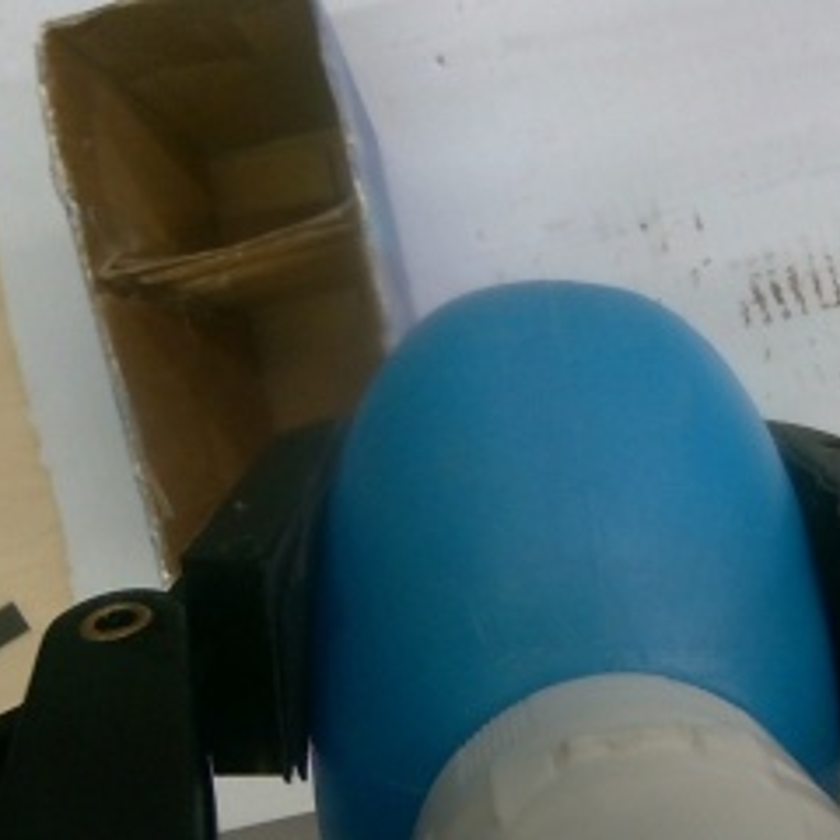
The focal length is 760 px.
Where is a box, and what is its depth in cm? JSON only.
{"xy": [215, 148], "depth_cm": 42.0}
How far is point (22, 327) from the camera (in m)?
0.447
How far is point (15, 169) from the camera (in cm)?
44.1
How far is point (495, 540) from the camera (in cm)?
7.2
